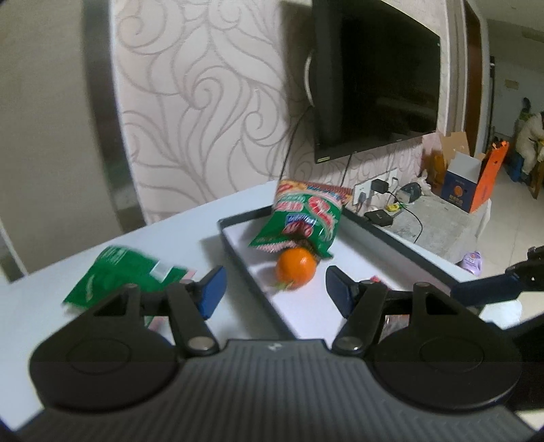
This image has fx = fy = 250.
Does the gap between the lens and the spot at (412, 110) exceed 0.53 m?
Yes
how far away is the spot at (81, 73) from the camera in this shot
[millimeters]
Roughly 292 mm from the viewpoint.
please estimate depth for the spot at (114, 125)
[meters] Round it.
It's 0.36 m away.
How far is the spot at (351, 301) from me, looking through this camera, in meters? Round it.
About 0.10 m.
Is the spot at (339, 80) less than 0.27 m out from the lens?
No
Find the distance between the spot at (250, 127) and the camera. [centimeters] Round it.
Its depth is about 60 cm.
